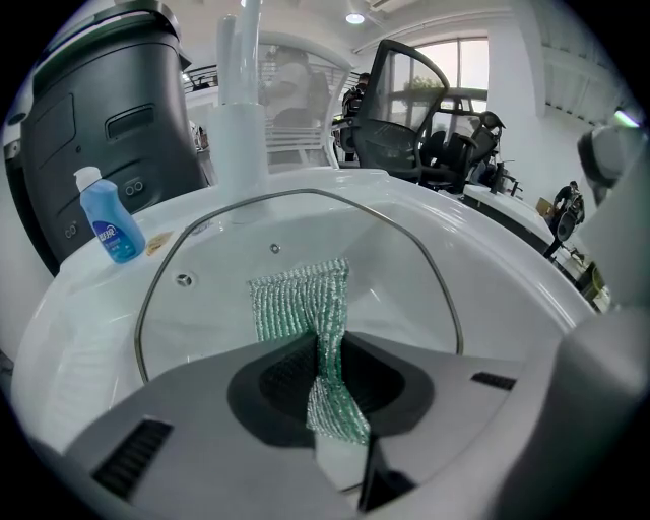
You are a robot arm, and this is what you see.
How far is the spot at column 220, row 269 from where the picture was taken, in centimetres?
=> 14.6 cm
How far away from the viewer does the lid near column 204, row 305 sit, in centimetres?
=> 15.3 cm
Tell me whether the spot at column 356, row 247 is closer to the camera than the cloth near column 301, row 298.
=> no
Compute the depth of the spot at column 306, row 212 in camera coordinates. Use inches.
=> 6.5 in
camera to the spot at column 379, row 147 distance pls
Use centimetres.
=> 58.0 cm
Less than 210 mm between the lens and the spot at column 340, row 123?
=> no
